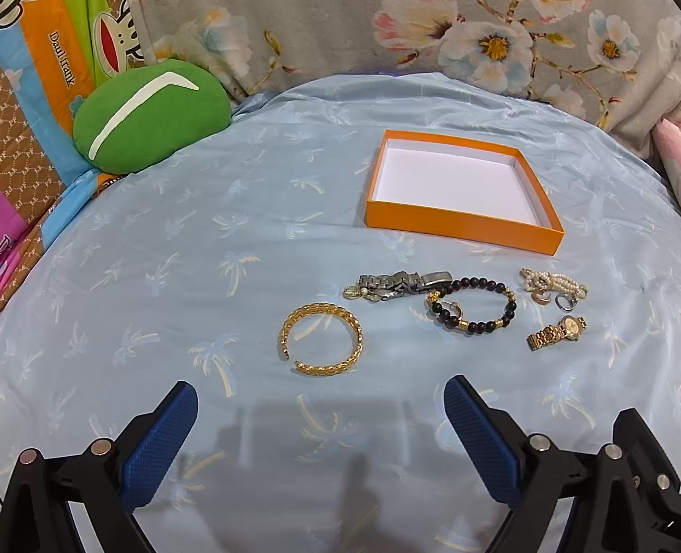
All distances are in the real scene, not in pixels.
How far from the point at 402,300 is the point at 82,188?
60.1 cm

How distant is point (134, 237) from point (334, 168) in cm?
28.5

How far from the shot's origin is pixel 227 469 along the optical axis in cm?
15.0

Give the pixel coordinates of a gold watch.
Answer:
(557, 332)

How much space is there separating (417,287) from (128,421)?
0.250 metres

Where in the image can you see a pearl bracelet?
[552,282]

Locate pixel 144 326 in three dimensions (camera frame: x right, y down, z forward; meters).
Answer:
(-0.174, 0.044, 0.230)

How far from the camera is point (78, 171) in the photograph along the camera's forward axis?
1.369 feet

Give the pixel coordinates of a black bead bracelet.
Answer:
[473, 305]

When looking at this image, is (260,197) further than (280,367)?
Yes

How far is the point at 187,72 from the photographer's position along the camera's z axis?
518 millimetres

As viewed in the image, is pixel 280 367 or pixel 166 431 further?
pixel 280 367

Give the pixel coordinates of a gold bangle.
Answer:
(321, 339)

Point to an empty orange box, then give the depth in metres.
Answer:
(460, 223), 0.272 metres

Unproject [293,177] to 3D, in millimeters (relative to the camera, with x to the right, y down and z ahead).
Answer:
(-62, -133, 391)

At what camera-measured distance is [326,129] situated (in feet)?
1.665

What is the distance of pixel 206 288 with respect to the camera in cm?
25.8

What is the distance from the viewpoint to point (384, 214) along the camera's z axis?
0.942ft

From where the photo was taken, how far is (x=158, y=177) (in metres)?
0.447

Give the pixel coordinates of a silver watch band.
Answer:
(393, 286)

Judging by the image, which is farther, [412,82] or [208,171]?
[412,82]

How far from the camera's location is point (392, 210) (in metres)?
0.282

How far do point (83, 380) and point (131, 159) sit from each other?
46.8cm
